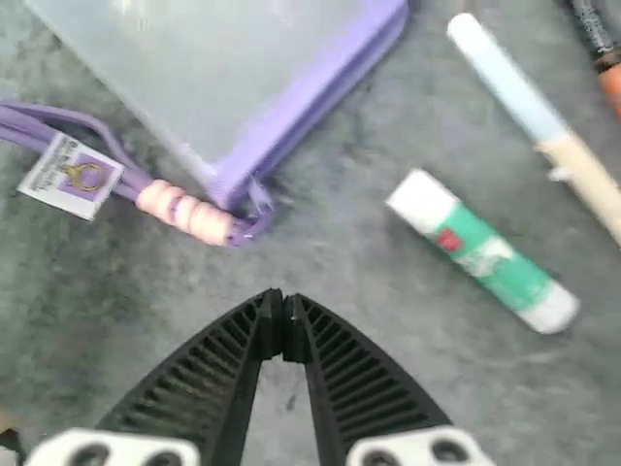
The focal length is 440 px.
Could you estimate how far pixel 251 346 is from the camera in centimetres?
10.8

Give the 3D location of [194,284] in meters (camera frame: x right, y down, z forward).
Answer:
(-0.057, 0.023, 0.200)

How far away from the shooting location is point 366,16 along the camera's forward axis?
0.178 metres

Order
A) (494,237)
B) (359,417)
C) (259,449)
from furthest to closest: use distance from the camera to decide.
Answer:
(259,449) > (494,237) > (359,417)

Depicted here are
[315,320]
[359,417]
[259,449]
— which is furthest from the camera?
[259,449]

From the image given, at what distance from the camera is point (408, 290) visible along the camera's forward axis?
0.636 ft

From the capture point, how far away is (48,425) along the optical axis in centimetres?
20.5

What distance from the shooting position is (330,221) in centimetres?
19.6

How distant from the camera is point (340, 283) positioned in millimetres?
196

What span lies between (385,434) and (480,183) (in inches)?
5.46

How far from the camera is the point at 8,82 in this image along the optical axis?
206 mm

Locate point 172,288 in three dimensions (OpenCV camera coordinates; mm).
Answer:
(-68, 25, 201)

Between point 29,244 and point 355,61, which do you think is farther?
point 29,244

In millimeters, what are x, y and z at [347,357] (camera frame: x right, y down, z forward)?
(6, 29, 102)

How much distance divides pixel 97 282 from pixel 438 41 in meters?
0.189

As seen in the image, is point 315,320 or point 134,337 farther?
point 134,337

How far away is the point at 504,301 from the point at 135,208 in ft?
0.543

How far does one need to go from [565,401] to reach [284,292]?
130mm

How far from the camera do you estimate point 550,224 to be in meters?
0.189

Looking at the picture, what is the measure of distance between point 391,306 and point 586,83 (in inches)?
5.03

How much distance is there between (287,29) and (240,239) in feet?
0.319

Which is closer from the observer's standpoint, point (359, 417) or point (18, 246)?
point (359, 417)

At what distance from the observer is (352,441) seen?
0.260 ft
